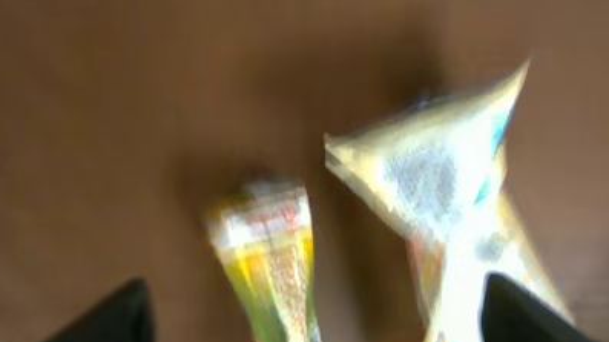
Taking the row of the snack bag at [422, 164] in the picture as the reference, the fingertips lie below it.
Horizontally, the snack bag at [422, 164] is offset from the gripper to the right.
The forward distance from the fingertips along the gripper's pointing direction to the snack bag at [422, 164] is 0.18 metres.
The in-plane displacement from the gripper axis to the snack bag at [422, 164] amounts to 0.06 metres to the right and 0.07 metres down.
